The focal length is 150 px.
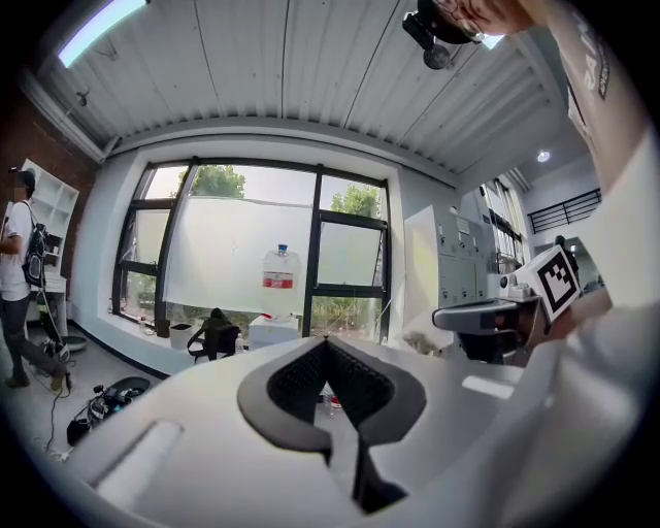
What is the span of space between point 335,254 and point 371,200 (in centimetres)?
95.3

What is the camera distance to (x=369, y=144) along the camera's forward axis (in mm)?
1598

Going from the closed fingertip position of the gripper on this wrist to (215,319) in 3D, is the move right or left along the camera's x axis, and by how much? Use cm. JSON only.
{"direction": "left", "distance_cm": 101.5}

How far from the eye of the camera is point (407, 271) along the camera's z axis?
59.36 inches

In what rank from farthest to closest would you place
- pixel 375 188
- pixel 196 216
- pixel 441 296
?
pixel 375 188 > pixel 196 216 > pixel 441 296

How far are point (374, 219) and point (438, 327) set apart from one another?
1895 millimetres

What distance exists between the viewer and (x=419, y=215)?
4.584ft

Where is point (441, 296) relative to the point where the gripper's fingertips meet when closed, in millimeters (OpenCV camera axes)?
(904, 220, 981)

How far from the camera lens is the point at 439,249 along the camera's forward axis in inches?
45.44

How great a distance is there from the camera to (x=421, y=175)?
6.237 feet

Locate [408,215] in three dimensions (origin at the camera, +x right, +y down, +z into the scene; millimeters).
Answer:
(944, -572, 1694)

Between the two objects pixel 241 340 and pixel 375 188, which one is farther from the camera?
pixel 375 188

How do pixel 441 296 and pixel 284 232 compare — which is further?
pixel 284 232

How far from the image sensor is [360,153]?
1681 millimetres

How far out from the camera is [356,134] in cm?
157.8

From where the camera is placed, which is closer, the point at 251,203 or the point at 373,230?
the point at 251,203

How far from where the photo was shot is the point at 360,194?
201.1cm

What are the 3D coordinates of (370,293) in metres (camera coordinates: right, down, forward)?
(0.474, 0.352, 1.741)

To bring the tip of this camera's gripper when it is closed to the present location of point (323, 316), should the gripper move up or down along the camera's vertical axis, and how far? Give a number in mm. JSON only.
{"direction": "down", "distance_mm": 557}

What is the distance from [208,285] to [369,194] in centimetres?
231.0

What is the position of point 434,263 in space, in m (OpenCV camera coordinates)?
(0.886, 0.005, 1.168)

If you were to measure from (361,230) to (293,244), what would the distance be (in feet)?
2.826

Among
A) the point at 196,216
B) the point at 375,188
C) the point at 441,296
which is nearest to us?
the point at 441,296

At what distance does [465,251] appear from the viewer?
1.241 metres

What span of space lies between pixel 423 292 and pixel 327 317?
3.462 ft

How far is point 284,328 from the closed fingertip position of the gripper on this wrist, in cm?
89.9

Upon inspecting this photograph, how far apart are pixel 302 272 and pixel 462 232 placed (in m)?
1.724
